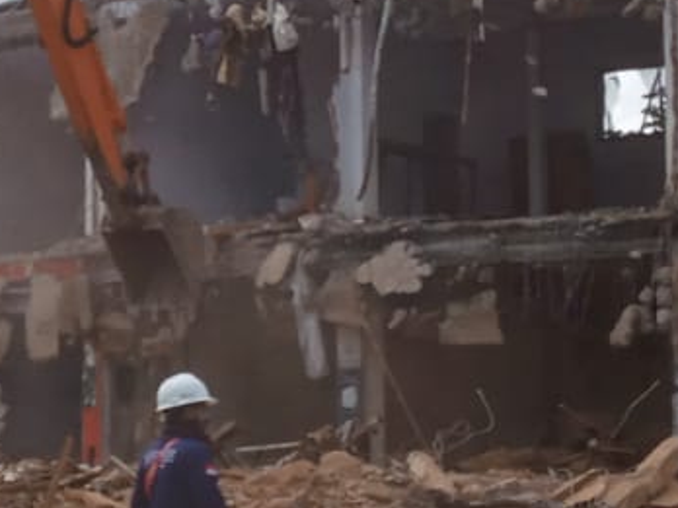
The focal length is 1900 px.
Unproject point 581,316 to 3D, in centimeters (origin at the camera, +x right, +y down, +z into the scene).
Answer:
(270, 69, 2206)

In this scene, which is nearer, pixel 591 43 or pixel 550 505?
pixel 550 505

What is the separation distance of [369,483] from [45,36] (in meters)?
4.16

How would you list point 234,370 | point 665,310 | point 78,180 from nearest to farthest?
point 665,310 < point 234,370 < point 78,180

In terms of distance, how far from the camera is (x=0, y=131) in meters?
26.7

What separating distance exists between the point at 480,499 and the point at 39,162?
1567 cm

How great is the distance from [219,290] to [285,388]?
5.35 feet

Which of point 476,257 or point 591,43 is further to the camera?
point 591,43

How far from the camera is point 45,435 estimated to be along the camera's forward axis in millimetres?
25710

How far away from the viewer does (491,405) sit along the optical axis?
23.4m

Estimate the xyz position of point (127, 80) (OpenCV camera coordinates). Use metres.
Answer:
(-2.57, -2.11, 23.04)

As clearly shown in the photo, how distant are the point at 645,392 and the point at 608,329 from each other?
39.2 inches

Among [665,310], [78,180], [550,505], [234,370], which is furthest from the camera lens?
[78,180]

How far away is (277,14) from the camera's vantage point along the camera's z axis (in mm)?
21089

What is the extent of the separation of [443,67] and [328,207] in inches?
160

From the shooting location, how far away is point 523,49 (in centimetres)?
2540

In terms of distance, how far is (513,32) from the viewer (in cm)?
2513

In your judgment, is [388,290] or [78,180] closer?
[388,290]

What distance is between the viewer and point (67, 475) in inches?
574

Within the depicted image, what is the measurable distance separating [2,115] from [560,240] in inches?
395

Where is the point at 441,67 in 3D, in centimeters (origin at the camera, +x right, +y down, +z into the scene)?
(135, -250, 2564)

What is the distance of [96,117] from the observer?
48.1 ft

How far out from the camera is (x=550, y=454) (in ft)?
65.1
